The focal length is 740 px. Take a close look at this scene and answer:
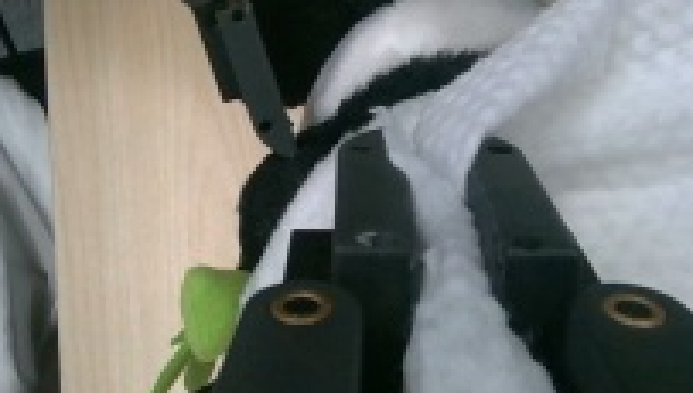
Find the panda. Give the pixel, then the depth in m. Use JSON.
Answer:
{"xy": [394, 39], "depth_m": 0.182}

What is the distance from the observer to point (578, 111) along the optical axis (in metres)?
0.111

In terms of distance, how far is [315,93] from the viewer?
19.1 cm

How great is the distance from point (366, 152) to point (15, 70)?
517 millimetres

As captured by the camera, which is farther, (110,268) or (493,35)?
(110,268)

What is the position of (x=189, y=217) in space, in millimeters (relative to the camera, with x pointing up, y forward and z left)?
(-8, 309, 65)

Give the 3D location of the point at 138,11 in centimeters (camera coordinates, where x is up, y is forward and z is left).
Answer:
(8.8, 34.6, 9.9)

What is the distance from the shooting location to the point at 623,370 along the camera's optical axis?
0.062m

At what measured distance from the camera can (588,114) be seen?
0.110 m

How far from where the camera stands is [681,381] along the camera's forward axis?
0.061 metres

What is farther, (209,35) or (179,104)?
(179,104)

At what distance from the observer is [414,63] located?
17.9cm

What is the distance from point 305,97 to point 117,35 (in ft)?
0.585

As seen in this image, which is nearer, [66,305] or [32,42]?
[66,305]

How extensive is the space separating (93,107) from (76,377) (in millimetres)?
116

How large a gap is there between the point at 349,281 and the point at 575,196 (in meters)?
0.052

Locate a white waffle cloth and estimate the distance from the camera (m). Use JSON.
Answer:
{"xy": [684, 148], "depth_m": 0.107}

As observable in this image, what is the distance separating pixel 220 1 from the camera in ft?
0.567

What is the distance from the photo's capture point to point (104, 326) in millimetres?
297
